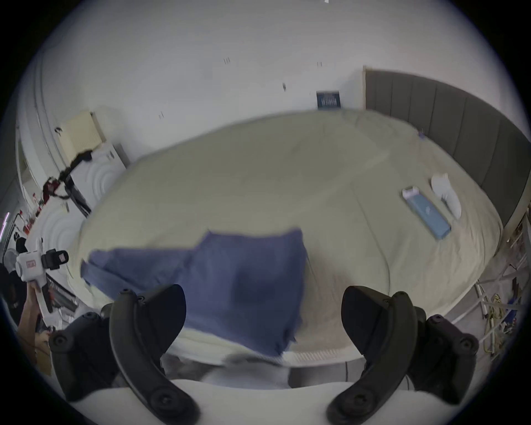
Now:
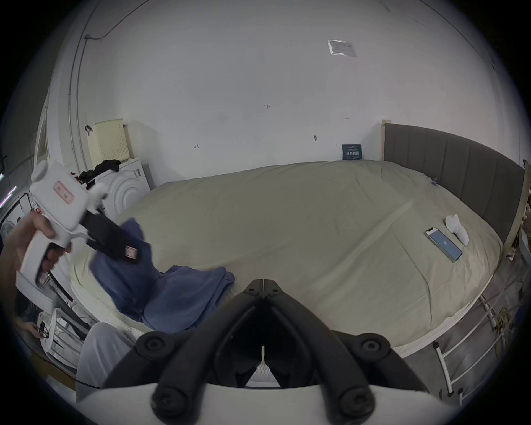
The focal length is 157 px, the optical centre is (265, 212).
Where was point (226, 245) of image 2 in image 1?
[166, 215]
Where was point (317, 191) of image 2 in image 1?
[271, 144]
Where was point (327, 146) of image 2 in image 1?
[299, 95]
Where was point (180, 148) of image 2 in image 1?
[147, 121]
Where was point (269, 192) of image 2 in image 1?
[222, 151]
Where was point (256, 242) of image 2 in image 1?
[190, 209]
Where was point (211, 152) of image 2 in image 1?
[177, 118]
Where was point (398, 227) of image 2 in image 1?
[363, 183]
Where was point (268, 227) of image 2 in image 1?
[206, 191]
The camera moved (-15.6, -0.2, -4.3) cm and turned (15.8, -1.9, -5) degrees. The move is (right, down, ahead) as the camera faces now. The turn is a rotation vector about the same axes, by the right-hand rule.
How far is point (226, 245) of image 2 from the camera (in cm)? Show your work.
Match in image 1: (166, 215)
Lens distortion: too large to triangulate
Depth by eye: about 41.5 cm
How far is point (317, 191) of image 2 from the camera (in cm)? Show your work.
Match in image 1: (271, 144)
Lens distortion: small
Without the rotation = (271, 144) rotated by (-15.8, 1.9, 5) degrees = (279, 192)
Parallax in x = 279 - 317 = -38 px
Pixels from centre = 279 - 265 = 14 px
Depth = (focal length * move right - pixels from centre * move ahead) / parallax = (157 * (-15.6) - 14 * (-4.3)) / (-38) = (-2449.2 - (-60.2)) / (-38) = -2389 / (-38) = 62.9 cm
